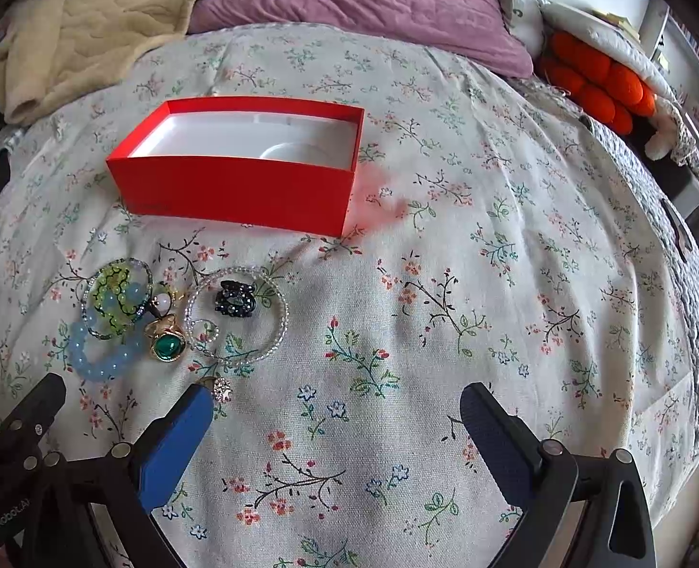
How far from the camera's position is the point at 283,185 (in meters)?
0.167

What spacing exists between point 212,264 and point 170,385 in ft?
0.266

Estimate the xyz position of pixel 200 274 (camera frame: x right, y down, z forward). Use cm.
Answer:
(-9.5, -0.7, 17.2)

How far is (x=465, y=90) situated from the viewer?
343 mm

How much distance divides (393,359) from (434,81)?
396mm

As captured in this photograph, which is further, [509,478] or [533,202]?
[533,202]

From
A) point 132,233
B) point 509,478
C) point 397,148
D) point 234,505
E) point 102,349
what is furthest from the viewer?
point 397,148

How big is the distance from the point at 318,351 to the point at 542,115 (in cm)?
49.4

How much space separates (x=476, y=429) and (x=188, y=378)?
0.145 metres

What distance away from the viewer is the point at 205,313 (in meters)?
0.163

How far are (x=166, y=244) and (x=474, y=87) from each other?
449mm

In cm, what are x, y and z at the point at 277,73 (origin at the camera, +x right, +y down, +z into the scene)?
(-9.2, -28.1, 31.1)

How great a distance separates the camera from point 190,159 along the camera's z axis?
5.93 inches

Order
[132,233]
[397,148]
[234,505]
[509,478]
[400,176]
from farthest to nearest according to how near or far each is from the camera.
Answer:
[397,148]
[400,176]
[132,233]
[234,505]
[509,478]

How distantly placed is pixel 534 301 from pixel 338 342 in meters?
0.157

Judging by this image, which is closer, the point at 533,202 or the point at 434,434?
the point at 434,434

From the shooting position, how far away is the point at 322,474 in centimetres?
12.6

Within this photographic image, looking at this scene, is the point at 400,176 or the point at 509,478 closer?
the point at 509,478

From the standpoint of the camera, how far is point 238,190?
0.565ft

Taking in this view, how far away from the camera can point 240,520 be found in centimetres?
10.4

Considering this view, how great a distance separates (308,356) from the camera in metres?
0.161

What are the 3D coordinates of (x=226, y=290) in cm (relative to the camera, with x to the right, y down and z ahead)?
(-7.2, 0.3, 16.2)

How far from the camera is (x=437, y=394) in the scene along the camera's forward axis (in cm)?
15.3
